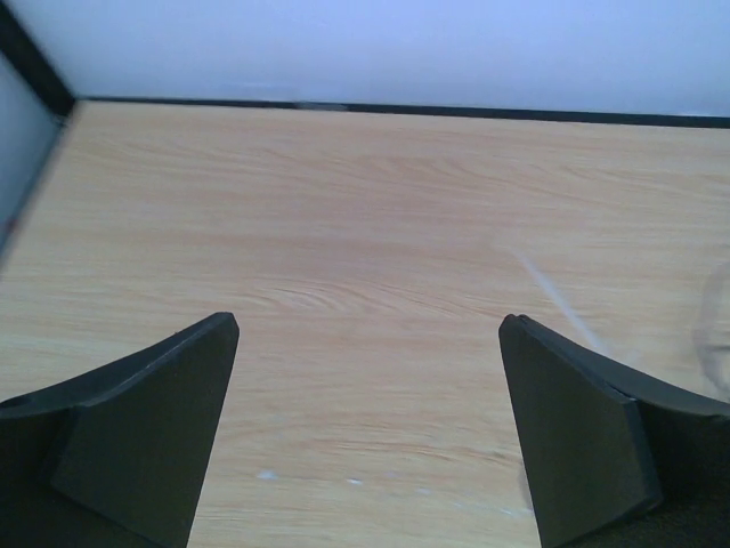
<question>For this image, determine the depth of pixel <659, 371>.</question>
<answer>14.9 inches.</answer>
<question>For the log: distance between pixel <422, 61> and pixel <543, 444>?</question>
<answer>19.0 inches.</answer>
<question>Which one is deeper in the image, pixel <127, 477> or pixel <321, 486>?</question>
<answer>Pixel <321, 486>.</answer>
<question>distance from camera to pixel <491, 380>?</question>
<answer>14.7 inches.</answer>
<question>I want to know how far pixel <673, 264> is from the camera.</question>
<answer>16.8 inches.</answer>
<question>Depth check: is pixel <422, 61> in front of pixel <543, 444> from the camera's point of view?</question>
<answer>Nope.</answer>
